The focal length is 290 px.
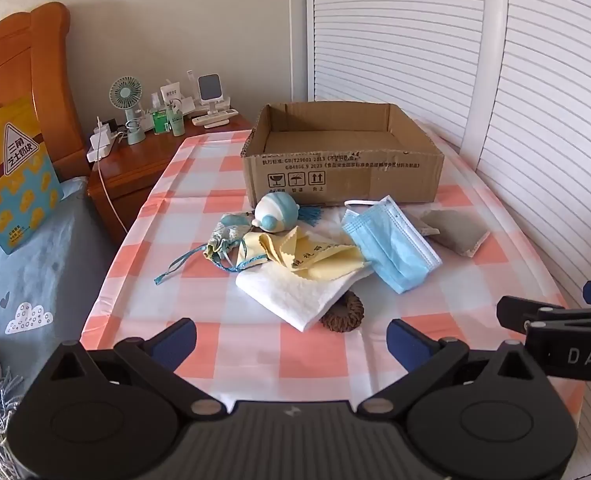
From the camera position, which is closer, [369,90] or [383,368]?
[383,368]

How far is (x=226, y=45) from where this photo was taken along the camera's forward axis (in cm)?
86.5

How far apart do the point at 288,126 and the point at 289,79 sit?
26.31 inches

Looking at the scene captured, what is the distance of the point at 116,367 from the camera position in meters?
0.075

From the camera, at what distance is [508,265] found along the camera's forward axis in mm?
287

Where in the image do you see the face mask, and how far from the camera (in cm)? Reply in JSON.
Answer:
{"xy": [389, 248], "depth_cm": 27.0}

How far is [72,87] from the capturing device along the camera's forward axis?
0.674 metres

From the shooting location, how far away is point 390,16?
559mm

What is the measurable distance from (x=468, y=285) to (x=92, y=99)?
3.752 ft

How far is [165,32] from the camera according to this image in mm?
734

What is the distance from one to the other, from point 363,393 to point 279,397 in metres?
0.065

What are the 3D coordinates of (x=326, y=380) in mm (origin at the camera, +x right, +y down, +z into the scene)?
(25, 111, 211)

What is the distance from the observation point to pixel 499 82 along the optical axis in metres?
0.369

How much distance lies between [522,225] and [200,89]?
87.3cm

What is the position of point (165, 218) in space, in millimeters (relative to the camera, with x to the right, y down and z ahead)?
(-180, -31, 376)

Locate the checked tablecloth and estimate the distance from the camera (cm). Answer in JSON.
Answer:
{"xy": [256, 361], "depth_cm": 22.8}

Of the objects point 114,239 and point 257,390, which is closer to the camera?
point 257,390

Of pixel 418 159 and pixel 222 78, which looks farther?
pixel 222 78

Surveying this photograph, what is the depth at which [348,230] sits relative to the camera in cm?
27.9
